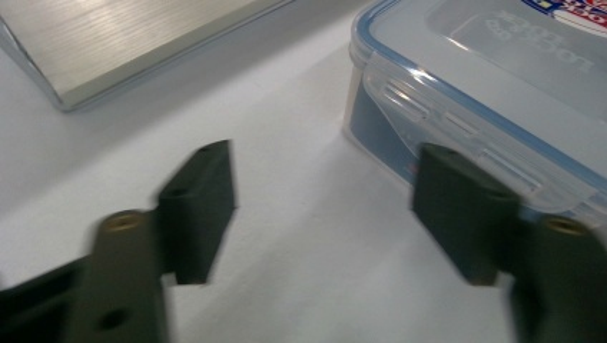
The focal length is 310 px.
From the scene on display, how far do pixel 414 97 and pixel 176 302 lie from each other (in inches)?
5.04

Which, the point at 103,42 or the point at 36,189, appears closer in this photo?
the point at 36,189

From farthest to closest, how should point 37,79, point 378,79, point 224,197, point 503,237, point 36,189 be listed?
1. point 37,79
2. point 36,189
3. point 378,79
4. point 224,197
5. point 503,237

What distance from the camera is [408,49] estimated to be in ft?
0.400

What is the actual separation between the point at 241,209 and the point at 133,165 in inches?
2.55

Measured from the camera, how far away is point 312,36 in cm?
22.7

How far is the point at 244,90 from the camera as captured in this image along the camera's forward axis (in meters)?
0.196

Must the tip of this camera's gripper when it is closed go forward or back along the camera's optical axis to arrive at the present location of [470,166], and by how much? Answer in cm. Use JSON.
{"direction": "back", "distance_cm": 2.6}

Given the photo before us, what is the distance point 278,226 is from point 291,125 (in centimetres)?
6.3

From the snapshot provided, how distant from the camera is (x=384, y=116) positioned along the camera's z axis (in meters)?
0.142

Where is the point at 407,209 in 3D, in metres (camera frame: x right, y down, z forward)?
(0.053, 0.019, 0.156)

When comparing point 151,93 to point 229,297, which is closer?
point 229,297

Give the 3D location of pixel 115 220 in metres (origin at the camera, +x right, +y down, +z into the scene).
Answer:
(-0.045, 0.012, 0.073)

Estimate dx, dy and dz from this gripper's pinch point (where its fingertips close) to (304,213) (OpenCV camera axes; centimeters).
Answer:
(-1.0, 1.4, 4.1)

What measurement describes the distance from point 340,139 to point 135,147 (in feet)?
0.375

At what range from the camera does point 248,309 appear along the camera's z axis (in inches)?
5.08

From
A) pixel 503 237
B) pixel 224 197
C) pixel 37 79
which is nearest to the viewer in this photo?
pixel 503 237

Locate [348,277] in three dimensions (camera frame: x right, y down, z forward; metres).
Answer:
(0.021, 0.048, 0.137)

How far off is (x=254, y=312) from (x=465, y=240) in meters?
0.089

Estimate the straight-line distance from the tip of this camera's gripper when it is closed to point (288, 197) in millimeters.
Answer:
49

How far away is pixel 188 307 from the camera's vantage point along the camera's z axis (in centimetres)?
12.9

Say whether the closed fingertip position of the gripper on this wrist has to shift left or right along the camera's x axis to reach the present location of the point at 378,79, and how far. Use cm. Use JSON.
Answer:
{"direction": "right", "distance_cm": 2.0}

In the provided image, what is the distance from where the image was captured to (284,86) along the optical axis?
19.9cm

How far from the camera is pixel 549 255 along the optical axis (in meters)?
0.060

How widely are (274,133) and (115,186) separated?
0.087 metres

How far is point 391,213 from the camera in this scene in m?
0.155

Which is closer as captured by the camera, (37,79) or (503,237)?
(503,237)
